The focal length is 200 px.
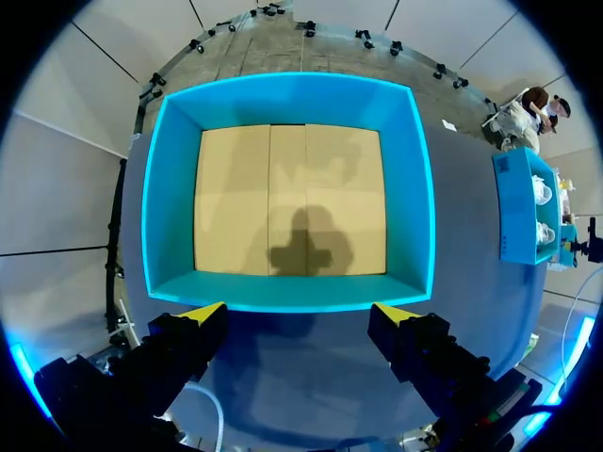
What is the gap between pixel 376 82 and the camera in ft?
0.665

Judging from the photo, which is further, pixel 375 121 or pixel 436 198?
pixel 436 198

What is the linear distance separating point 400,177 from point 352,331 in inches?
11.60

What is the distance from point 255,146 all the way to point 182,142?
136mm

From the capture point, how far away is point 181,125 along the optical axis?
0.855ft

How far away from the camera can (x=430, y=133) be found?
346mm

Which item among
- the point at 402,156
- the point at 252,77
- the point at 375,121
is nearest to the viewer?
the point at 252,77

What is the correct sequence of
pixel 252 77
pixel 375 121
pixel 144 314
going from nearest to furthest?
pixel 252 77
pixel 375 121
pixel 144 314

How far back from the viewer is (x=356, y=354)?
1.130 ft

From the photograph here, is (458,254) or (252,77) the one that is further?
(458,254)

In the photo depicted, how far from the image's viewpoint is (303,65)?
1.125m

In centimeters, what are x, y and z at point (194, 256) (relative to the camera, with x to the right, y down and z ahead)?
(-20.0, 4.9, 34.0)

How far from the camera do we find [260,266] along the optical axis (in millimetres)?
340

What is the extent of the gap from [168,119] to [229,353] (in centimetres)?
45.0

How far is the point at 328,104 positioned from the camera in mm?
273

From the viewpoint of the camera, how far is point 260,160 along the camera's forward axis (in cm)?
33.8

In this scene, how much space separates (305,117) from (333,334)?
0.407 m

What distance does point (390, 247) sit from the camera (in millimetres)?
327

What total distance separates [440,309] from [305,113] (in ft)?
1.623

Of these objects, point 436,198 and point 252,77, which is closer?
point 252,77

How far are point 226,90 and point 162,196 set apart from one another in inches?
7.19

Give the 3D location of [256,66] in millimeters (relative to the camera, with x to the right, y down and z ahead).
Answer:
(-327, -1247, 1102)

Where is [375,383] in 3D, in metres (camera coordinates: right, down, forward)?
(0.180, 0.364, 0.345)
